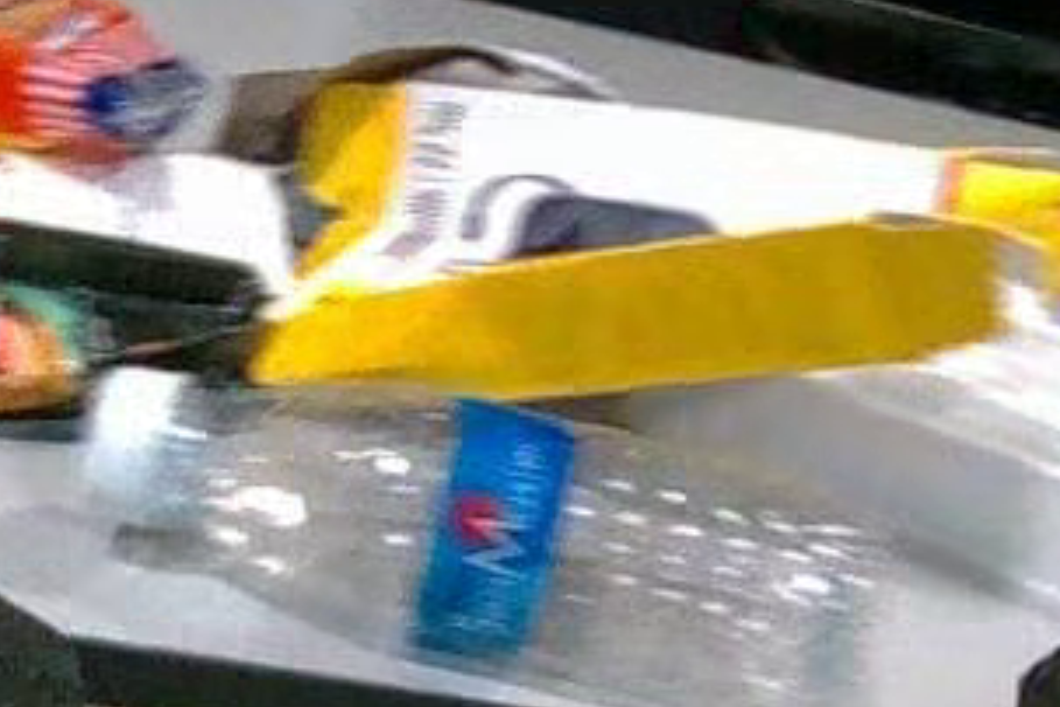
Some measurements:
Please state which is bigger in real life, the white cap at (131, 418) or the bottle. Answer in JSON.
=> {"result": "bottle"}
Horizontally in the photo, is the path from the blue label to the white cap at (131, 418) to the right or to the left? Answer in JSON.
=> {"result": "left"}
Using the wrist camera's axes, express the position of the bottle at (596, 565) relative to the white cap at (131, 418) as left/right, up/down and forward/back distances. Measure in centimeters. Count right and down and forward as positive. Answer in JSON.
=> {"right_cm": 9.0, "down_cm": 2.8, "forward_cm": 1.0}
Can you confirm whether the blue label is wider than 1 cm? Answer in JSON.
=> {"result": true}
